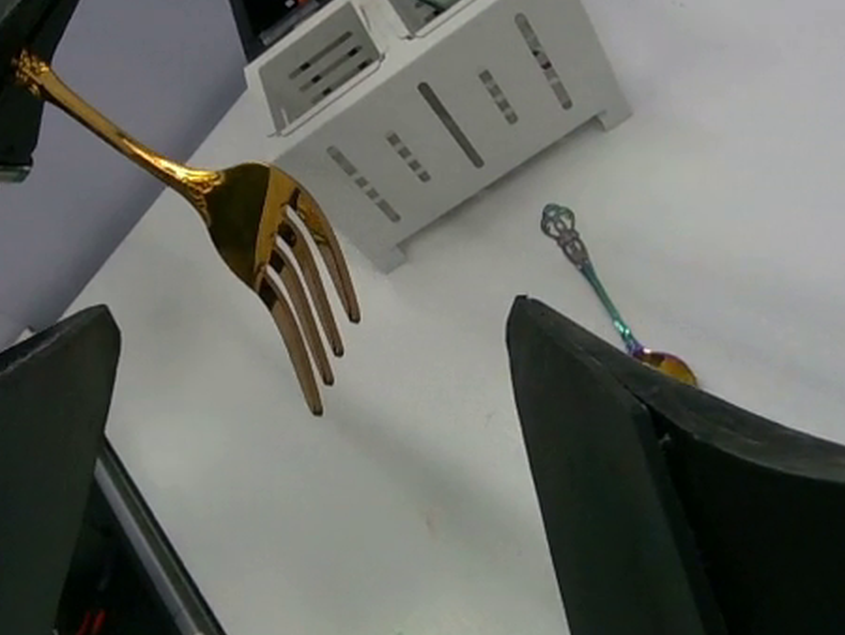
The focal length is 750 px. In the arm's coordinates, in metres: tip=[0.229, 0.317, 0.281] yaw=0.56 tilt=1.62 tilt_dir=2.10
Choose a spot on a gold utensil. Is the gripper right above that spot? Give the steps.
Gold utensil: at (252, 205)
Where the gripper would land: (671, 625)
Gap right in the image ~ -0.007 m
Gap up in the image ~ 0.024 m
Image right, in the arm's axes = (cos(yaw), sin(yaw)) = (cos(0.56), sin(0.56)) = (0.847, 0.531)
Image up, in the arm's axes = (-sin(yaw), cos(yaw)) = (-0.531, 0.847)
Move = gap right * image right + gap up * image up = -0.007 * (0.847, 0.531) + 0.024 * (-0.531, 0.847) = (-0.019, 0.017) m
Goal = tip + move = (0.229, 0.317) + (-0.019, 0.017) = (0.210, 0.334) m
Distance to move = sqrt((-0.019)**2 + 0.017**2) = 0.025 m
Lined up (within 0.02 m)? 0.025 >= 0.02, so no
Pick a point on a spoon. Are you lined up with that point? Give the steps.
Spoon: at (556, 224)
Where the gripper would land: (671, 625)
Gap right in the image ~ 0.003 m
Gap up in the image ~ 0.215 m
Image right, in the arm's axes = (cos(yaw), sin(yaw)) = (cos(0.56), sin(0.56)) = (0.847, 0.531)
Image up, in the arm's axes = (-sin(yaw), cos(yaw)) = (-0.531, 0.847)
Move = gap right * image right + gap up * image up = 0.003 * (0.847, 0.531) + 0.215 * (-0.531, 0.847) = (-0.112, 0.184) m
Goal = tip + move = (0.229, 0.317) + (-0.112, 0.184) = (0.117, 0.501) m
Distance to move = sqrt((-0.112)**2 + 0.184**2) = 0.215 m
Lined up (within 0.02 m)? 0.215 >= 0.02, so no
